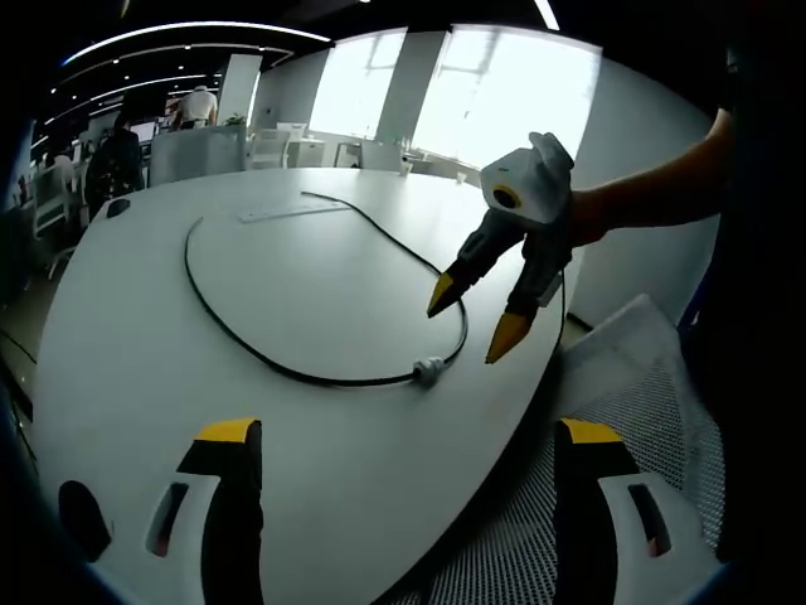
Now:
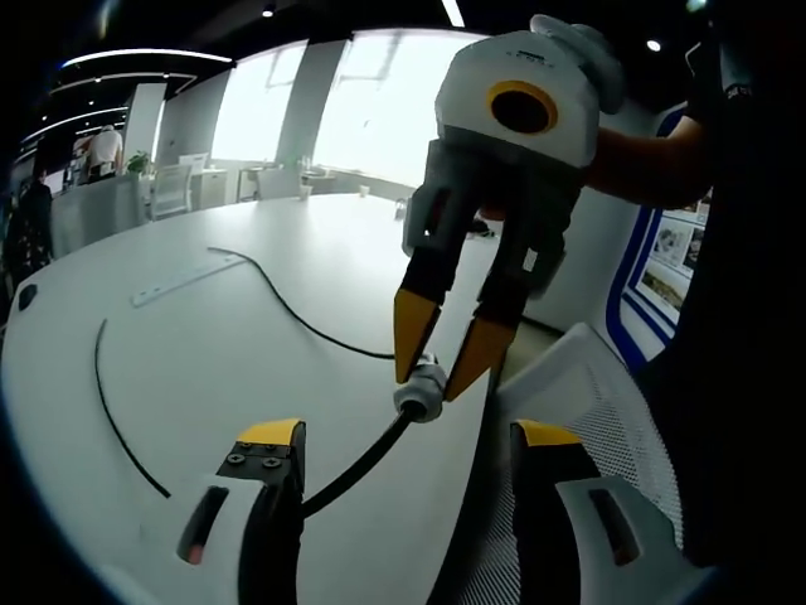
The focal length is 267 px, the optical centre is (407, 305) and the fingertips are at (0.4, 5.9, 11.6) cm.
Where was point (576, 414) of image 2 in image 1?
[632, 380]
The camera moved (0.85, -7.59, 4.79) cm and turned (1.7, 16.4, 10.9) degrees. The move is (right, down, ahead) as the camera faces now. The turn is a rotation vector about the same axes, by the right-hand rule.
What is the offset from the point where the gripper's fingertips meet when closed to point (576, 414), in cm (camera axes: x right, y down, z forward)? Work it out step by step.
Match in image 1: (632, 380)
Lens distortion: too large to triangulate
Depth by eye ≈ 23.0 cm
Right of the camera ≈ 18.3 cm
Down from the camera ≈ 11.8 cm
Offset = (right, down, depth) - fingertips = (18.3, 11.8, 23.0) - (0.4, 5.9, 11.6) = (17.9, 5.9, 11.4) cm
If I closed now, would that point be between the fingertips? no
